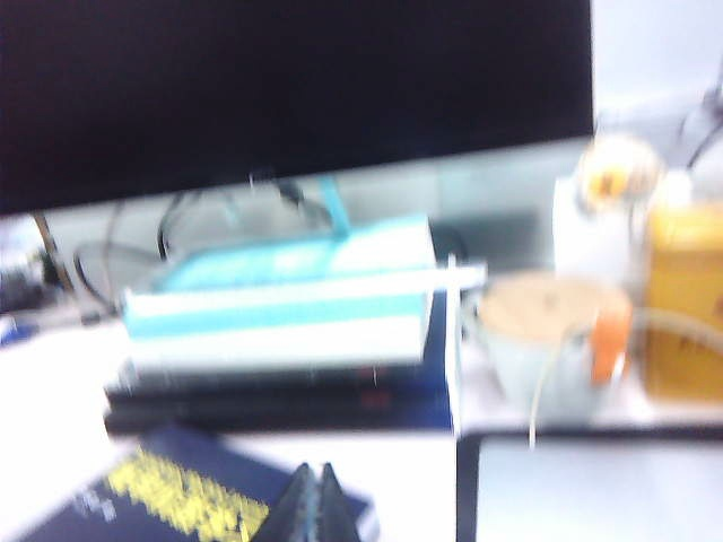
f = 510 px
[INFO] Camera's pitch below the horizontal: 22 deg
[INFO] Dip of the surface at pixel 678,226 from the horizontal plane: 11 deg
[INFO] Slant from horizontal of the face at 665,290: 89 deg
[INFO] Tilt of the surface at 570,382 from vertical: 12 deg
